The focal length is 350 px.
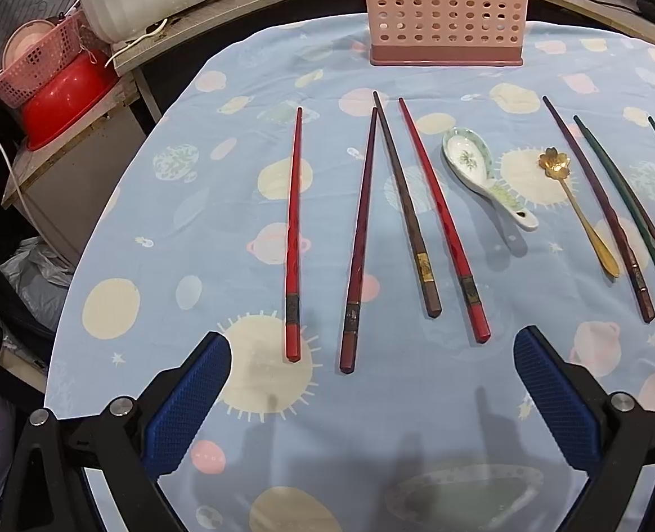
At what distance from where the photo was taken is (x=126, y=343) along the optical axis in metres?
0.214

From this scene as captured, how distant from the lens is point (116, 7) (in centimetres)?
40.8

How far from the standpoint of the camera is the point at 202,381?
0.097 metres

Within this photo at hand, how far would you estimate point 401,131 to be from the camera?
10.92 inches

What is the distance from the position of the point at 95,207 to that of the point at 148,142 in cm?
39.0

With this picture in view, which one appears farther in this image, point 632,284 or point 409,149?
point 409,149

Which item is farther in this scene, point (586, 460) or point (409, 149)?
point (409, 149)

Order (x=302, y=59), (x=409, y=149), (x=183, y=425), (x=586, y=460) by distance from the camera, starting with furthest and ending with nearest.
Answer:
(x=302, y=59), (x=409, y=149), (x=183, y=425), (x=586, y=460)

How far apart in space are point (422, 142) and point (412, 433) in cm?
21.6

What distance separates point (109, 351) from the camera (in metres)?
0.211

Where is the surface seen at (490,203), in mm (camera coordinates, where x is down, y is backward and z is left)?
(-43, -220, -113)

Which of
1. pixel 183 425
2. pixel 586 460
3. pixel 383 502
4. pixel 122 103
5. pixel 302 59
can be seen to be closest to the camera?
pixel 586 460

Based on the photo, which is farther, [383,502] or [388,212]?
[388,212]

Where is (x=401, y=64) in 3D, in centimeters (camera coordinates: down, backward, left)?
(-22.7, -33.7, -7.9)

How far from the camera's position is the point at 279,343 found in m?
0.198

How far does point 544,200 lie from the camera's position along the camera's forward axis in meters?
0.211

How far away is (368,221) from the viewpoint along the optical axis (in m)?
0.233

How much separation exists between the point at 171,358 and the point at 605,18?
2.780 feet

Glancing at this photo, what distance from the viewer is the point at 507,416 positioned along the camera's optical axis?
0.483 ft

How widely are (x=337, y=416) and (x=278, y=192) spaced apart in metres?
0.170

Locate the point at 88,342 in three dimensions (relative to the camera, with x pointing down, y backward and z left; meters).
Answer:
(0.063, -0.215, 0.184)

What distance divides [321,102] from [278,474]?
0.317 metres

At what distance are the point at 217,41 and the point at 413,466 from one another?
26.89 inches
